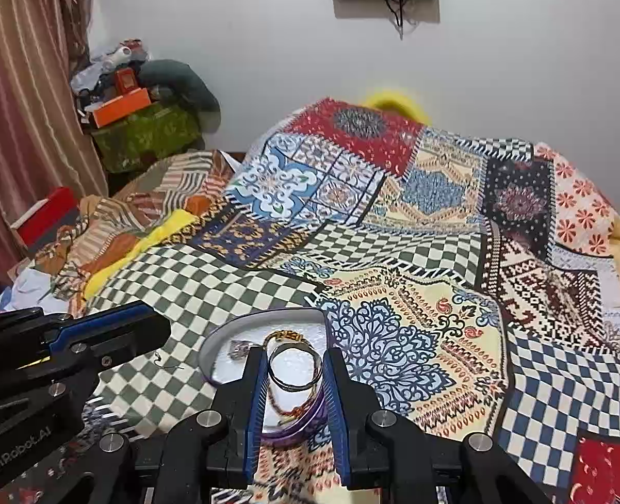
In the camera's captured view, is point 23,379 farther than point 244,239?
No

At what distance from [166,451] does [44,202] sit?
1280 millimetres

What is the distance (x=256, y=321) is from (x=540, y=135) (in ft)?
4.496

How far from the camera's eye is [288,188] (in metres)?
0.493

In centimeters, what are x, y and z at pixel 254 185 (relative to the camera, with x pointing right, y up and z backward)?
(-8.4, 10.2, -47.5)

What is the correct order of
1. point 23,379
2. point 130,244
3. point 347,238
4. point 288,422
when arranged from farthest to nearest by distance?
point 130,244 > point 347,238 > point 288,422 > point 23,379

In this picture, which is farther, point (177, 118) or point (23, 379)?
point (177, 118)

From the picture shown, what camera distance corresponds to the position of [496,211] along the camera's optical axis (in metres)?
0.471

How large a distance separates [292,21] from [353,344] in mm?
1400

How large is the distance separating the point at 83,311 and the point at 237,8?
1.482 m

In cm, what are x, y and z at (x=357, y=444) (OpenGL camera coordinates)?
(1.3, -4.8, -6.9)

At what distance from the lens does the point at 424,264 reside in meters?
0.313

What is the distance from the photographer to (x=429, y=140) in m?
0.583

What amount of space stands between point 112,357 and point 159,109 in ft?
5.239

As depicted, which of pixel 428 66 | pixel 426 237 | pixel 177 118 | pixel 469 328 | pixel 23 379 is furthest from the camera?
pixel 177 118

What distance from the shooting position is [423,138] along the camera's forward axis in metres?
0.592

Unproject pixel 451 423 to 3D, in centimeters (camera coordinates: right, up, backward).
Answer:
(9.2, -10.6, -16.6)

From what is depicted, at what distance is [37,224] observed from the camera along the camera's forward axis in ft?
2.792

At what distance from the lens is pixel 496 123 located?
107.5cm

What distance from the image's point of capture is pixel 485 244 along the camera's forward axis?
1.106 ft

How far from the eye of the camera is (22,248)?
834mm

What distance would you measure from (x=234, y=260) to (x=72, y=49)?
2076mm

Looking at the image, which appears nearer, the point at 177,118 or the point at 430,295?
the point at 430,295
